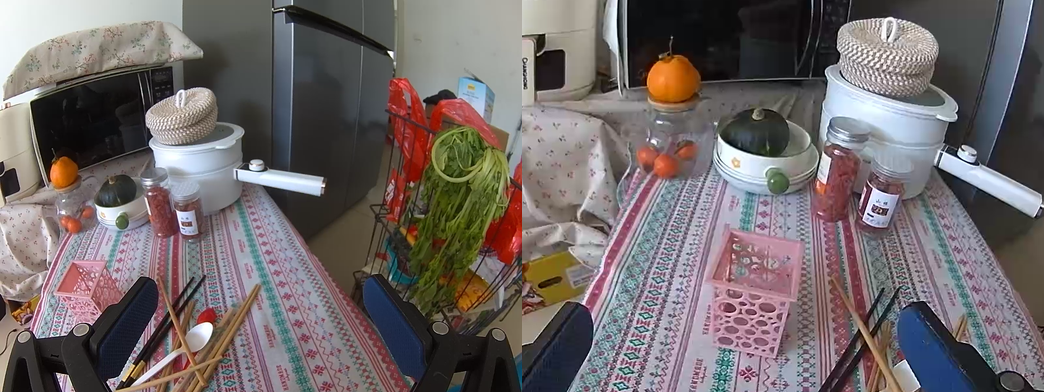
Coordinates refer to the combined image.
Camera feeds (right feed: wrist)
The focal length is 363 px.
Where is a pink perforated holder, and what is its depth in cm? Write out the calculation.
Location: (757, 292)
Edges: (712, 287), (795, 302)
Apparent span = √((795 − 712)² + (302 − 287)²) = 84 px
Actual span ≈ 7.0 cm
Distance from the camera = focal length × actual span / apparent span = 363 × 7.0 / 84 = 30.2 cm
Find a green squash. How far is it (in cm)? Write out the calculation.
Location: (762, 150)
Edges: (720, 122), (789, 139)
Apparent span = √((789 − 720)² + (139 − 122)²) = 71 px
Actual span ≈ 11.7 cm
Distance from the camera = focal length × actual span / apparent span = 363 × 11.7 / 71 = 59.8 cm
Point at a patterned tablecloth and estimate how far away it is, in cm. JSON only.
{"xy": [666, 369], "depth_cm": 32.3}
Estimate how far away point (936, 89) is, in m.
0.601
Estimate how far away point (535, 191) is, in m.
0.607
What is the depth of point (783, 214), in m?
0.552
